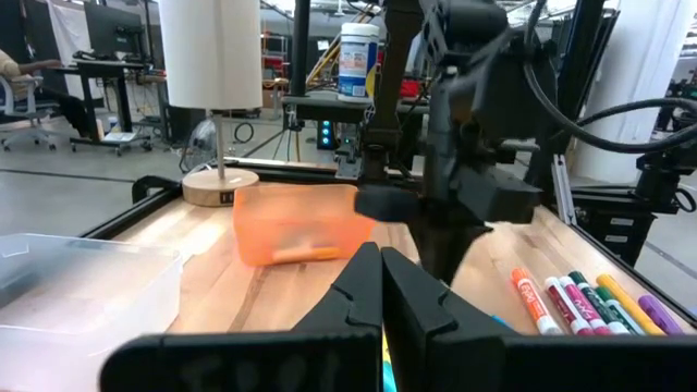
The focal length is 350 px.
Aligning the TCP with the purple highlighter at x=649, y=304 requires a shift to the right.
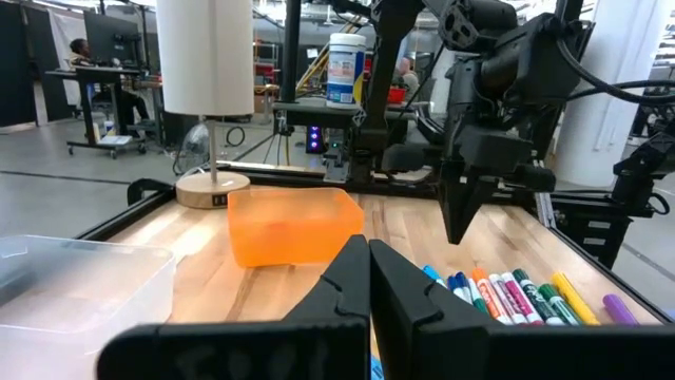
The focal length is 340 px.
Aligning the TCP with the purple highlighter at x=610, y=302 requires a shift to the right.
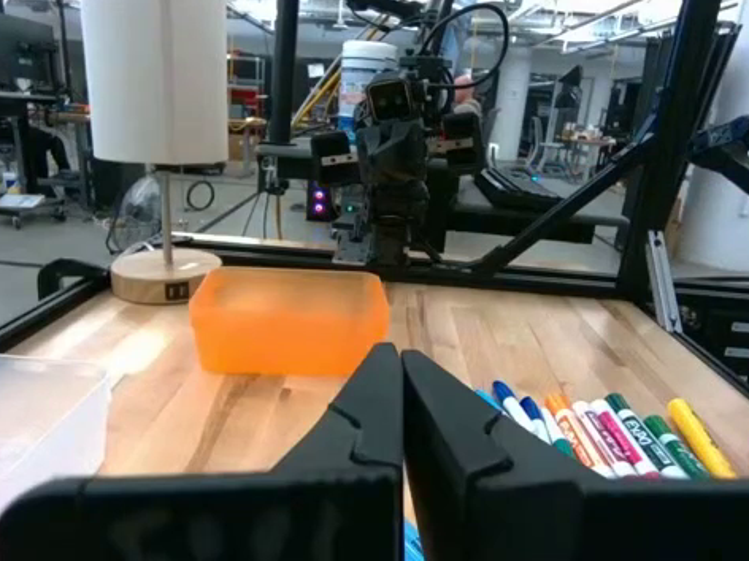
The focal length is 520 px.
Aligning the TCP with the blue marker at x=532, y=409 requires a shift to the right.
